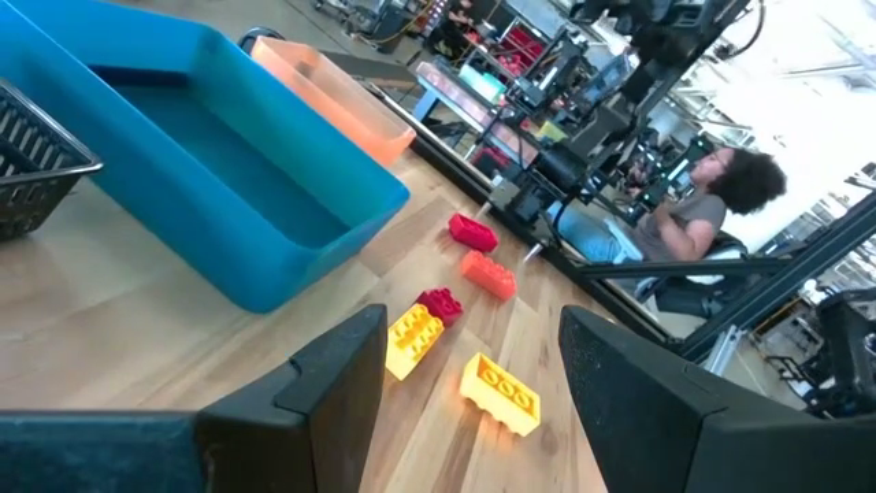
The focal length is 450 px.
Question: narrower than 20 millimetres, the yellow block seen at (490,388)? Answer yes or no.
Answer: no

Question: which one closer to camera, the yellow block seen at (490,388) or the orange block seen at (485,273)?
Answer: the yellow block

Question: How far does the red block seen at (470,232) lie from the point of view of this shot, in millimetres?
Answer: 559 millimetres

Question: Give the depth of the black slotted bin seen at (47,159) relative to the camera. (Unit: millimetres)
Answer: 220 millimetres

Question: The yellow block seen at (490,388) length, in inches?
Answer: 2.7 inches

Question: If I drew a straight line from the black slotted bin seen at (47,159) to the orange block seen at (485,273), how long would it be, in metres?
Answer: 0.381 metres

